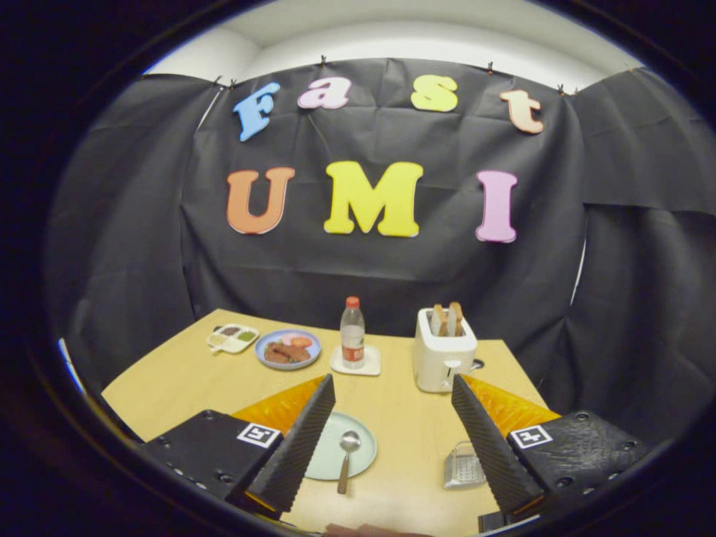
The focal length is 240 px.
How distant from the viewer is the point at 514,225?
72.2cm

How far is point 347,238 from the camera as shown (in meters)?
0.86

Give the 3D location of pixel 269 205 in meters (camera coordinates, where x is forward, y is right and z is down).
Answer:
(0.895, -0.365, -0.288)

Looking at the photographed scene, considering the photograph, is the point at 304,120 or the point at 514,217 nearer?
the point at 514,217

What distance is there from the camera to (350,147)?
0.81 metres

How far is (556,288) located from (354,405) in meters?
0.85

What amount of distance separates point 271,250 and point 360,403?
0.71m

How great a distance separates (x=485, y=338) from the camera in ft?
2.67

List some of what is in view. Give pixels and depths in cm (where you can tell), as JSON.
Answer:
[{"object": "wire cutlery holder", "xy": [464, 465]}, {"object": "pale green round plate", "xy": [354, 447], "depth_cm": 32.5}]

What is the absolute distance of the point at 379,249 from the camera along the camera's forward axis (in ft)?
2.78

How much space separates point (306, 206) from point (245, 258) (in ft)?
1.21

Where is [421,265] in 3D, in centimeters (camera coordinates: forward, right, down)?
(82.3, 22.0, -1.1)

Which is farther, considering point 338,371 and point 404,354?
point 404,354

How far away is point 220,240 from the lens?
0.96 meters

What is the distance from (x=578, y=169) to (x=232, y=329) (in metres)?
1.51

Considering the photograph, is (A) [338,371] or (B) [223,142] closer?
(A) [338,371]

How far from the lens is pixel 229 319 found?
2.778 feet

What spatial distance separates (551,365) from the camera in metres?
0.68
